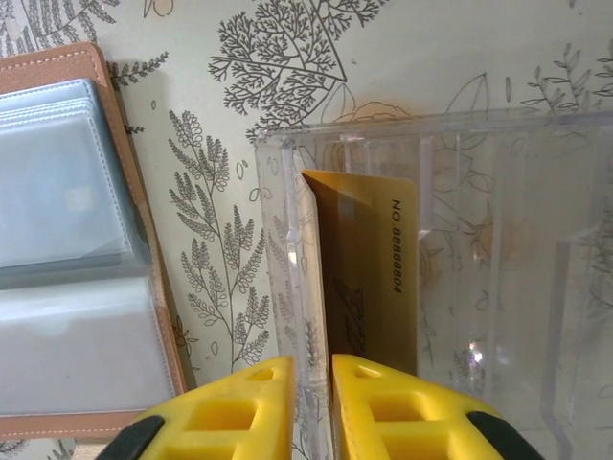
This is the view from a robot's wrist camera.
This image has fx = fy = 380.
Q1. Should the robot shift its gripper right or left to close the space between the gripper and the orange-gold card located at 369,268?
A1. right

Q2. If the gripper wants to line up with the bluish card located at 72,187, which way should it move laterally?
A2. left

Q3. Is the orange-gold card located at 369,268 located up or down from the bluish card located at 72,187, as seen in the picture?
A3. down

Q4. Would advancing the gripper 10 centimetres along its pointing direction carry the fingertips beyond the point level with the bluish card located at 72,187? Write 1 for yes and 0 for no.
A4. 1

